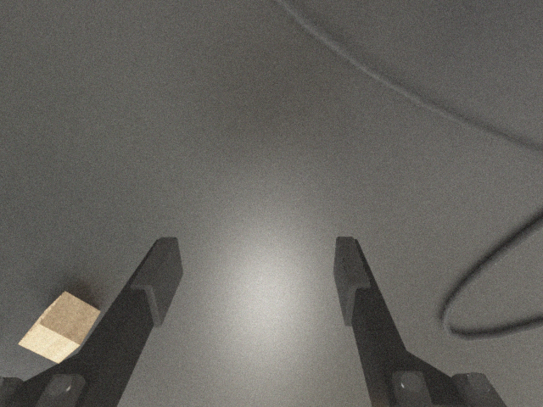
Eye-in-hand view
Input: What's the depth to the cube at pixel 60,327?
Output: The cube at pixel 60,327 sits about 225 millimeters away.
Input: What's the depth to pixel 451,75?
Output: Pixel 451,75 sits about 160 millimeters away.
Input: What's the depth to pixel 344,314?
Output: Pixel 344,314 sits about 111 millimeters away.
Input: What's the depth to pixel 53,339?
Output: Pixel 53,339 sits about 225 millimeters away.
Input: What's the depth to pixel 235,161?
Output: Pixel 235,161 sits about 188 millimeters away.
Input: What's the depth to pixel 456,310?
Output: Pixel 456,310 sits about 244 millimeters away.
